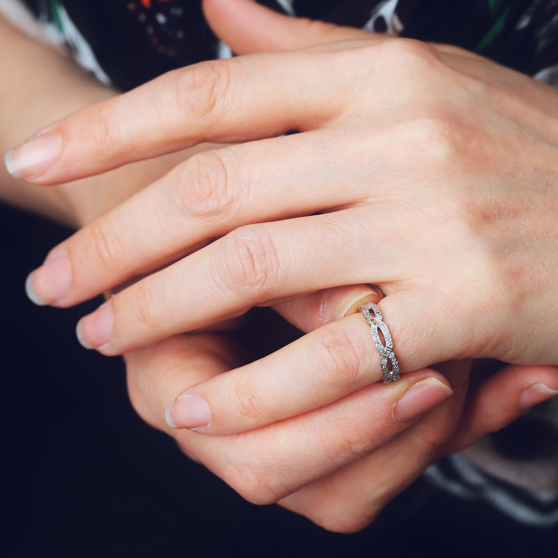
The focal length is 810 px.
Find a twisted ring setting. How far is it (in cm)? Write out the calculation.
Pixel: (379, 345)
Opposite edges: (369, 302), (395, 381)
Span in pixels = √((395 - 369)² + (381 - 302)²) = 83 px
Actual span ≈ 1.9 cm
Distance = focal length · actual span / span in pixels = 810 · 1.9 / 83 = 18.5 cm
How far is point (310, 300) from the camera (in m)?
0.205
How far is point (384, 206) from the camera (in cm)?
19.5
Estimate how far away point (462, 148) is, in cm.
20.0
